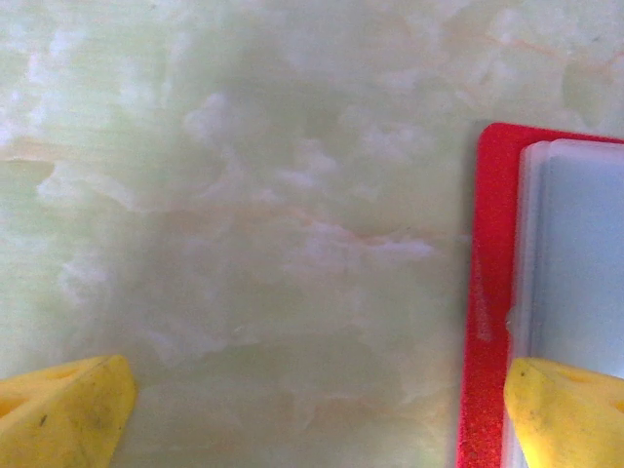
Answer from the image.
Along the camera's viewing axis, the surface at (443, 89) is 11cm out.
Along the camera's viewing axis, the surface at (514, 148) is 11cm out.
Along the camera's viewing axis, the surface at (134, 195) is 10cm out.
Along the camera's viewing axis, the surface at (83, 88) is 10cm out.
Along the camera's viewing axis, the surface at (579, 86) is 12cm out.
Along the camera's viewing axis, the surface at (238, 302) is 10cm out.
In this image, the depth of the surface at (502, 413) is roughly 10cm.
